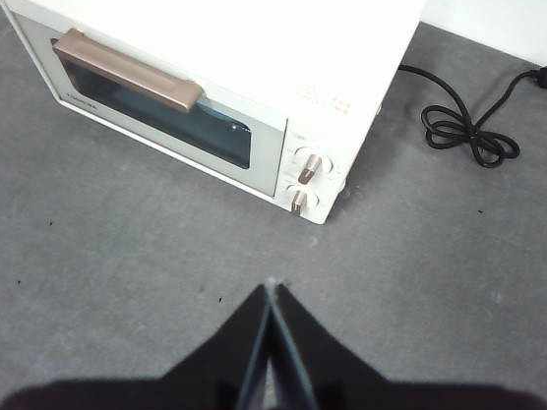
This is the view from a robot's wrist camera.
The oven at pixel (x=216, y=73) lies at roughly 374 millimeters from the camera.
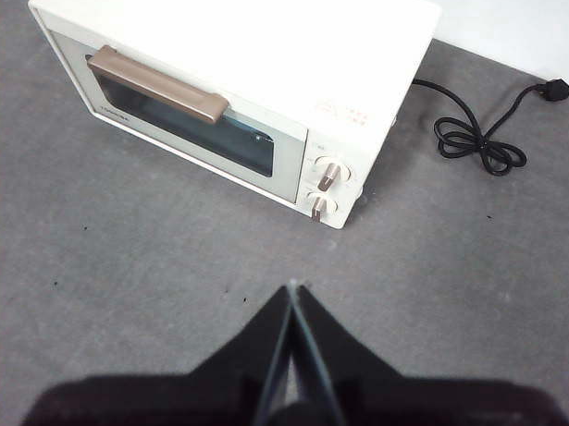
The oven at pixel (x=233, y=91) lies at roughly 374 millimeters from the camera.
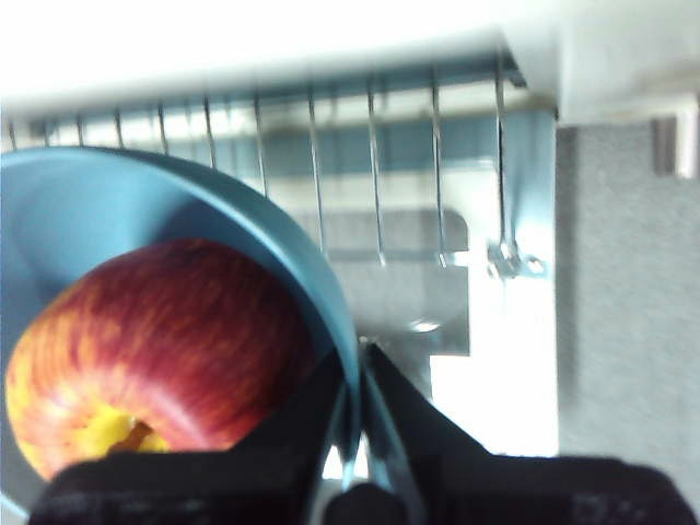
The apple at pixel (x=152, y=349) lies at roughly 114 millimeters from the camera.
